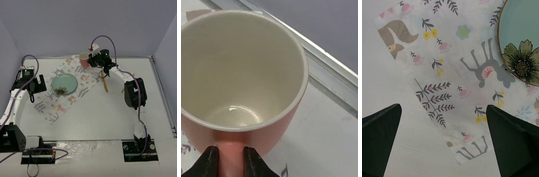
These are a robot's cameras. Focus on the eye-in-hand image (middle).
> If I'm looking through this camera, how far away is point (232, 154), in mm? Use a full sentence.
Point (232, 154) sits 130 mm from the camera.
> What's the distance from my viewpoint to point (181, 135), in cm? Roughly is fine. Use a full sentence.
The z-distance from the camera to point (181, 135) is 28 cm.
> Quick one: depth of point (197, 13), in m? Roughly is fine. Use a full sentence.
The depth of point (197, 13) is 0.36 m.
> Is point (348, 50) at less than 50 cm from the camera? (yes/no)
yes
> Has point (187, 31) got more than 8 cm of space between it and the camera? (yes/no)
yes
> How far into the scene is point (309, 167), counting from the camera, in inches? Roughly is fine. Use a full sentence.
The distance between the lens and point (309, 167) is 11 in.
